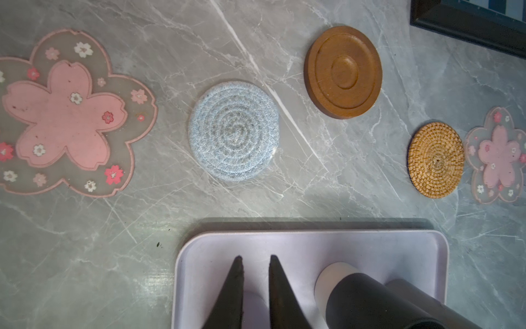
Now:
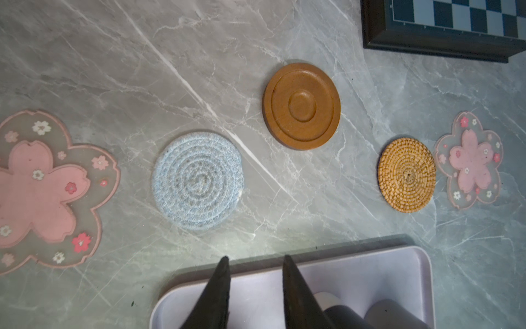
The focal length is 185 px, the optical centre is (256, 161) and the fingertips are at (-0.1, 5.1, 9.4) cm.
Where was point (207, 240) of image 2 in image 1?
[236, 194]
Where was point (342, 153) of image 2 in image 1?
[376, 128]
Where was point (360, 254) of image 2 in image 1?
[382, 230]
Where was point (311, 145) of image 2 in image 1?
[348, 113]
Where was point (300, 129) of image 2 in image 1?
[340, 95]
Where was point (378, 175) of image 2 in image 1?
[409, 155]
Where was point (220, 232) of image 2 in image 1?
[250, 187]
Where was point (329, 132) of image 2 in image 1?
[367, 104]
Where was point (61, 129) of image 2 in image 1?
[103, 55]
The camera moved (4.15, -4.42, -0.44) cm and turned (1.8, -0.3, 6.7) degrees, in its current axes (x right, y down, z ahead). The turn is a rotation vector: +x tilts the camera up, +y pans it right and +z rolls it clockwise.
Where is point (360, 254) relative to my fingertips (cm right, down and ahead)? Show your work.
Match in image 1: (382, 230)
Lens distortion: small
With the camera's turn undone = (382, 230) rotated by (-1.8, 0.3, -6.7) degrees = (392, 221)
Shift in y = 221 - 254 = -33 px
Pixels from centre = 221 - 161 = 60 px
Depth = (focal length * move down - pixels from centre * move ahead) / shift = (185 * (-4.42) - 60 * (-0.44)) / (-33) = (-817.7 - (-26.4)) / (-33) = -791.3 / (-33) = 24.0 cm
Right of the camera ~ 13.5 cm
Down from the camera ~ 11.3 cm
Offset = (right, down, depth) - fingertips = (13.5, 11.3, 24.0) - (-0.1, 5.1, 9.4) = (13.6, 6.2, 14.6) cm
Between the fingers? no
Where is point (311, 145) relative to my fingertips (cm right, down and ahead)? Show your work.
Match in image 1: (348, 113)
Lens distortion: small
With the camera's turn undone = (348, 113) rotated by (-1.8, 0.3, -6.7) degrees = (343, 109)
Shift in y = 109 - 145 = -36 px
Pixels from centre = 109 - 161 = -52 px
Depth = (focal length * move down - pixels from centre * move ahead) / shift = (185 * (-4.42) - (-52) * (-0.44)) / (-36) = (-817.7 - 22.88) / (-36) = -840.58 / (-36) = 23.3 cm
Right of the camera = (x - centre x) * depth / focal length = (311 - 256) * 23.3 / 185 = 6.9 cm
Down from the camera = (y - centre y) * depth / focal length = (145 - 161) * 23.3 / 185 = -2.0 cm
Offset = (right, down, depth) - fingertips = (6.9, -2.0, 23.3) - (-0.1, 5.1, 9.4) = (7.0, -7.1, 13.9) cm
Between the fingers? no
